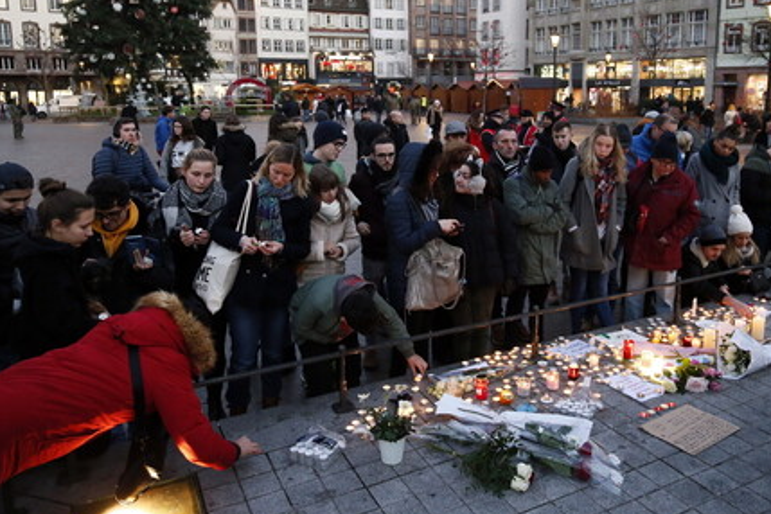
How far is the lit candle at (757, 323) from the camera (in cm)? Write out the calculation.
Edges: (759, 308), (756, 340)
Actual span ≈ 27.7 cm
Span in the image = √((759 − 756)² + (340 − 308)²) = 32 px
Focal length ≈ 630 px
Depth = focal length × actual span / span in the image = 630 × 27.7 / 32 = 545.3 cm
